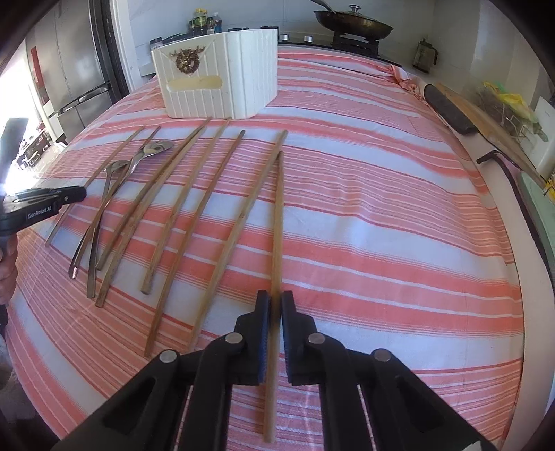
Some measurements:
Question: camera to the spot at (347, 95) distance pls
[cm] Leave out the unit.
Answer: 30.5

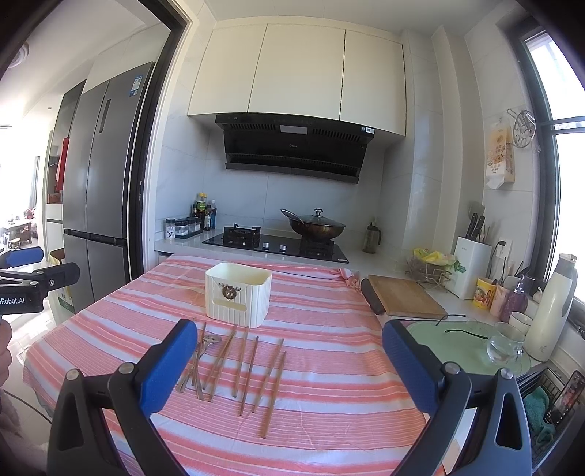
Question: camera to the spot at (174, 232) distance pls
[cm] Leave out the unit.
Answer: 112.2

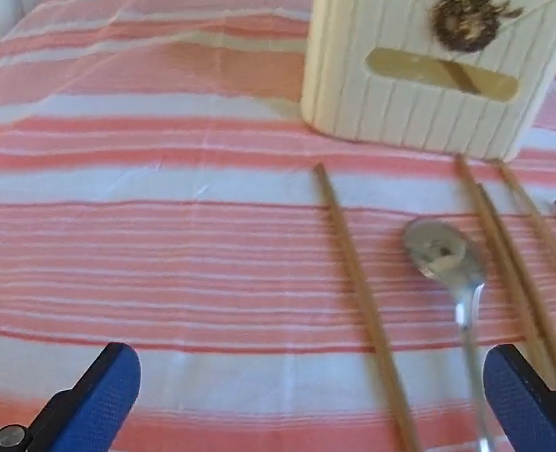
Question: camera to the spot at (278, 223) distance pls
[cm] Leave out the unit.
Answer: 20.6

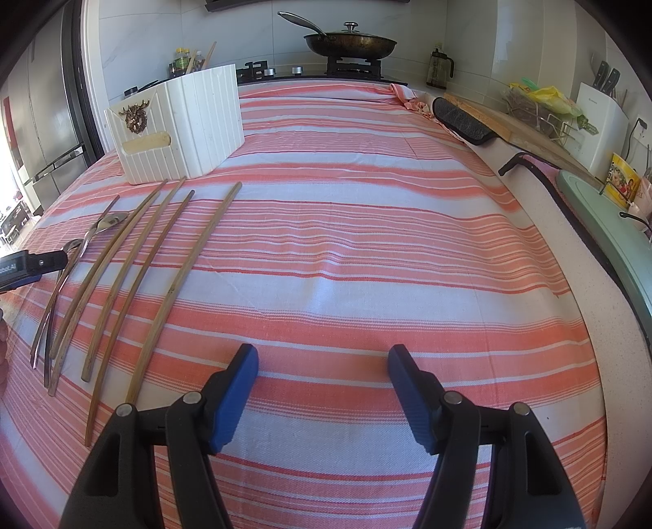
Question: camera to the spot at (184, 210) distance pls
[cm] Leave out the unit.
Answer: 20.0

